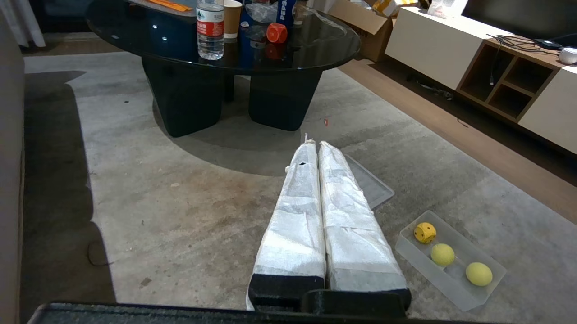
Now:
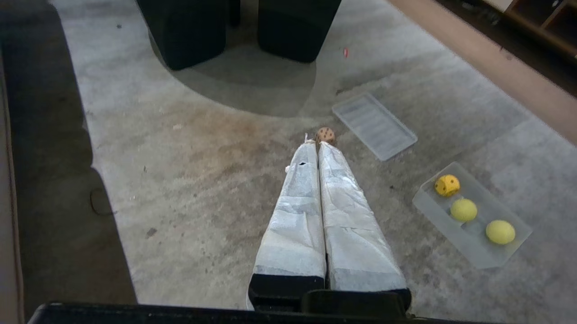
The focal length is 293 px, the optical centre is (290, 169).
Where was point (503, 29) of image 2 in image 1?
[457, 104]
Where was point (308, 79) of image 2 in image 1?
[293, 144]
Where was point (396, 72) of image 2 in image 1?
[370, 138]
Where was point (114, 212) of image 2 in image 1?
[110, 263]
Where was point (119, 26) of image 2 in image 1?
[126, 101]
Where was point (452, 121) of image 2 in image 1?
[423, 178]
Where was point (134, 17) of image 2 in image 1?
[141, 94]
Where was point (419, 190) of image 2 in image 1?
[400, 237]
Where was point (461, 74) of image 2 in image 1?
[427, 138]
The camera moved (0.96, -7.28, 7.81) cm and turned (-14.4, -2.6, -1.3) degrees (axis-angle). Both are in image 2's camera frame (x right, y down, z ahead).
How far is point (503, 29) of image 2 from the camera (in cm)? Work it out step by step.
In image 1: (457, 104)
Lens distortion: small
With the camera's turn undone = (457, 104) rotated by (14.4, 2.6, 1.3) degrees = (495, 22)
Disparity in x = 495 − 503 = -8 px, too small to triangulate
Estimated depth ≈ 164.6 cm
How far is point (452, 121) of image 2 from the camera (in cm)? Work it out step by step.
In image 1: (423, 178)
Lens distortion: small
With the camera's turn undone = (423, 178) rotated by (14.4, 2.6, 1.3) degrees = (443, 106)
Disparity in y = 106 − 121 = -15 px
Pixels from centre = 106 − 169 = -63 px
Depth = (focal length × move down − pixels from centre × move ahead) ÷ disparity = (293 × (-7.28) − (-63) × 7.81) ÷ (-15) = (-2133.04 − (-492.03)) ÷ (-15) = -1641.01 ÷ (-15) = 109.4 cm
